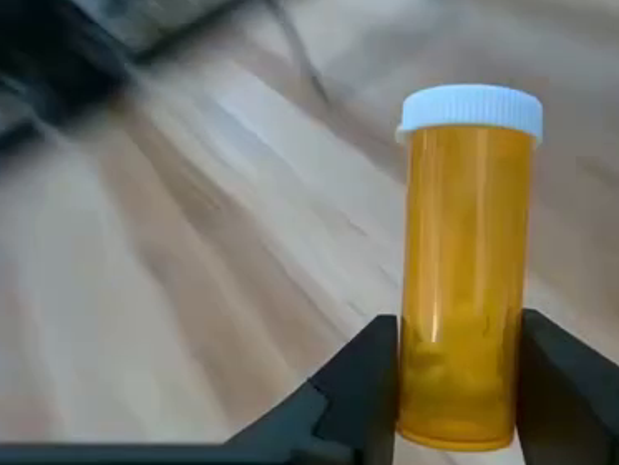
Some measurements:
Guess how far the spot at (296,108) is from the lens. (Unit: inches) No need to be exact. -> ~19 inches
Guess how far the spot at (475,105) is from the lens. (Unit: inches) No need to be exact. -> ~3 inches
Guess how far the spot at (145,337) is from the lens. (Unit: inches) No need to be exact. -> ~14 inches
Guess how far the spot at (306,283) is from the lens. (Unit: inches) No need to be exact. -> ~13 inches
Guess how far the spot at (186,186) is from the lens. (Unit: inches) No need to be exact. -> ~18 inches
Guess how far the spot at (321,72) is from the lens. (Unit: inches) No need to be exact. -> ~19 inches
